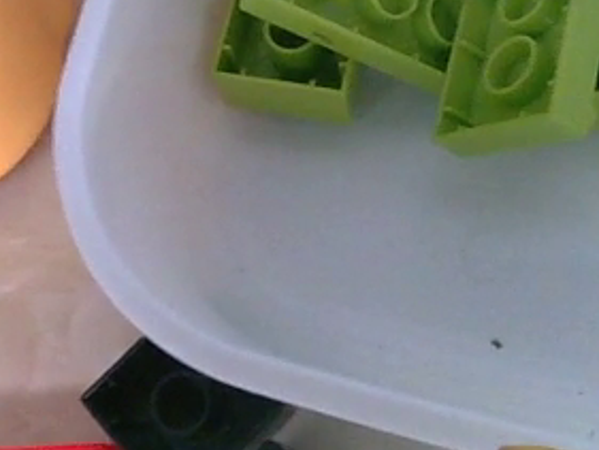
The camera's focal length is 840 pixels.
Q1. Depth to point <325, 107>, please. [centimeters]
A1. around 19.5 centimetres

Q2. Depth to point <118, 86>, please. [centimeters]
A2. around 16.0 centimetres

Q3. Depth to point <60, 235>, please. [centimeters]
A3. around 21.3 centimetres

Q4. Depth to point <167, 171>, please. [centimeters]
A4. around 18.8 centimetres

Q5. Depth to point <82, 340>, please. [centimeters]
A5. around 20.5 centimetres

